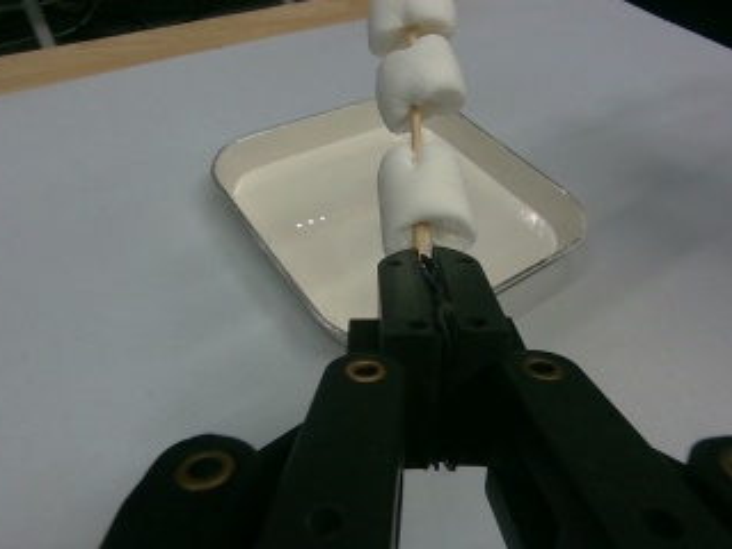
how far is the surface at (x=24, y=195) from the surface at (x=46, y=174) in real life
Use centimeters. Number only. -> 1.8
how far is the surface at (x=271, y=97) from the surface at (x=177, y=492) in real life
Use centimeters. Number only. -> 31.4
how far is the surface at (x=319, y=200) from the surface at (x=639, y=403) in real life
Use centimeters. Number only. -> 17.8
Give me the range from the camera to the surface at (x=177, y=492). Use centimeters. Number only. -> 5.5
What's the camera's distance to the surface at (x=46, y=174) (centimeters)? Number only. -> 26.8
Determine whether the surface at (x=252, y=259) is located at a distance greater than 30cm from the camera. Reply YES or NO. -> NO
